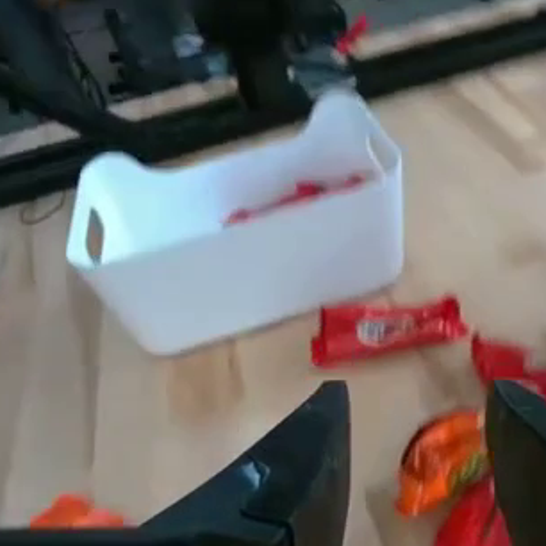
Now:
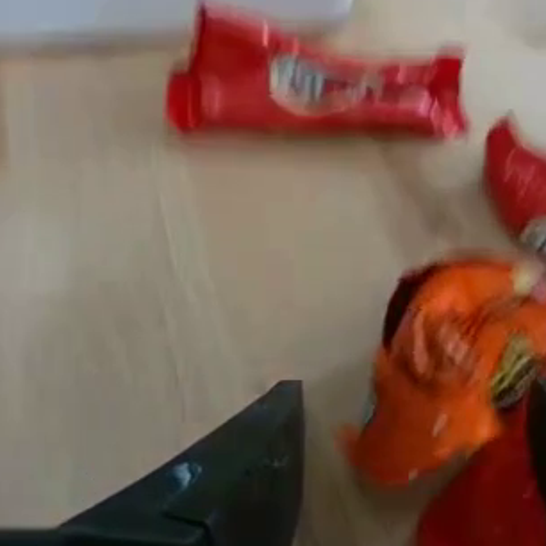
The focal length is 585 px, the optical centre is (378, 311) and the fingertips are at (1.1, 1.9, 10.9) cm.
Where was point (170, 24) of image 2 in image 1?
[309, 307]
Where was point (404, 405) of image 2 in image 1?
[409, 485]
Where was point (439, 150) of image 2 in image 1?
[450, 348]
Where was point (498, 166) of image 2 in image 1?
[476, 356]
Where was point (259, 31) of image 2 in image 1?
[349, 313]
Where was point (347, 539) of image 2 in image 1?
out of view
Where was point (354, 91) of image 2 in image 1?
[399, 330]
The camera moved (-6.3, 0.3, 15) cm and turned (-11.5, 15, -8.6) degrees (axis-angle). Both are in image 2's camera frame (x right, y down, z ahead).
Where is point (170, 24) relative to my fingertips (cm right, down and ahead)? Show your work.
In image 1: (309, 307)
Lens distortion: small
Corrected for the turn = (309, 307) rotated by (11.5, -15, 8.6) degrees = (152, 159)
Disparity in y = 159 − 24 = 135 px
Pixels from centre = 159 − 311 = -152 px
Depth = (focal length × move down − pixels from centre × move ahead) / disparity = (585 × 0.3 − (-152) × 15) / 135 = (175.5 − (-2280)) / 135 = 2455.5 / 135 = 18.2 cm
Right of the camera ≈ -6.5 cm
Down from the camera ≈ -9.1 cm
Offset = (right, down, depth) − fingertips = (-6.5, -9.1, 18.2) − (1.1, 1.9, 10.9) = (-7.6, -11.0, 7.3) cm
Is that point where the fingertips would close? no
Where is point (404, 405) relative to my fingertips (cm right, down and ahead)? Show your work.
In image 1: (409, 485)
Lens distortion: small
Corrected for the turn = (409, 485) rotated by (11.5, -15, 8.6) degrees = (238, 357)
Disparity in x = 238 − 404 = -166 px
Pixels from centre = 238 − 378 = -140 px
Depth = (focal length × move right − pixels from centre × move ahead) / disparity = (585 × (-6.3) − (-140) × 15) / (-166) = (-3685.5 − (-2100)) / (-166) = -1585.5 / (-166) = 9.6 cm
Right of the camera = (x − centre x) × depth / focal length = (404 − 378) × 9.6 / 585 = 0.4 cm
Down from the camera = (y − centre y) × depth / focal length = (405 − 311) × 9.6 / 585 = 1.5 cm
Offset = (right, down, depth) − fingertips = (0.4, 1.5, 9.6) − (1.1, 1.9, 10.9) = (-0.7, -0.4, -1.3) cm
Is that point where the fingertips would close? yes
